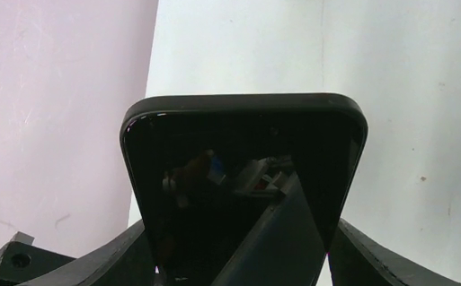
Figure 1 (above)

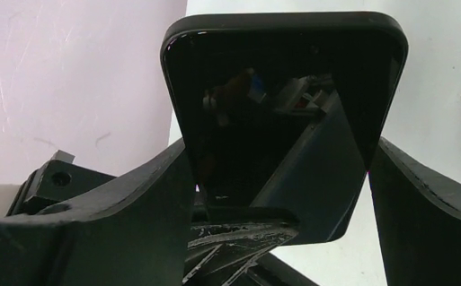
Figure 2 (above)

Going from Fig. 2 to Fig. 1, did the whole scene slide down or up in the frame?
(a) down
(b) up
(a) down
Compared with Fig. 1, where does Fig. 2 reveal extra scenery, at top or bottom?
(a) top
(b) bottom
(b) bottom
